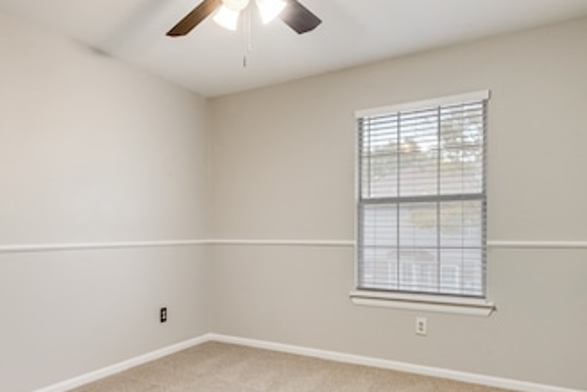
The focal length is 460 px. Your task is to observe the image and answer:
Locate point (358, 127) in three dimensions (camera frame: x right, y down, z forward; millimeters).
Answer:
(447, -509, 3878)

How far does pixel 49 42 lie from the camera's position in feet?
9.04

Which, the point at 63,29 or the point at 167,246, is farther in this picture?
the point at 167,246

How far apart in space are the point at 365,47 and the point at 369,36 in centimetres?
19

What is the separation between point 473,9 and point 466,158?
0.97 metres

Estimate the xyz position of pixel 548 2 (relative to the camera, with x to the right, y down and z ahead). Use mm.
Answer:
(1346, -1054, 3095)

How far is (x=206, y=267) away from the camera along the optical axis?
4301 mm

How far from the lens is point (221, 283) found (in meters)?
4.28

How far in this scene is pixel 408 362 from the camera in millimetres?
3586

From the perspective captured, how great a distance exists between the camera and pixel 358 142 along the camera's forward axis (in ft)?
12.7

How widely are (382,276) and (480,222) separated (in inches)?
29.8

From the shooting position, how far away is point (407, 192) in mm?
3717

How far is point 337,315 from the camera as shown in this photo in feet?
12.5

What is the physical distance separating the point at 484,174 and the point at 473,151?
18 cm

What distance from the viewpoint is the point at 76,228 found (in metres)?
2.89

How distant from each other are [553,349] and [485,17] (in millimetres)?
2080

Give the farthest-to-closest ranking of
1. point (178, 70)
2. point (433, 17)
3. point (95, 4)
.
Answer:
point (178, 70), point (433, 17), point (95, 4)

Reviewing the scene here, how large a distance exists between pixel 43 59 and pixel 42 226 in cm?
105

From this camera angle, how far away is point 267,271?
410 centimetres

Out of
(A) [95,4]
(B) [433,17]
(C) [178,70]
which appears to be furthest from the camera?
(C) [178,70]

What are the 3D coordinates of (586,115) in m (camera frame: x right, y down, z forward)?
(1.67, -0.45, 3.33)

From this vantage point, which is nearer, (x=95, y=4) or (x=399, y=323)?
(x=95, y=4)

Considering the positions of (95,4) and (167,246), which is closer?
(95,4)
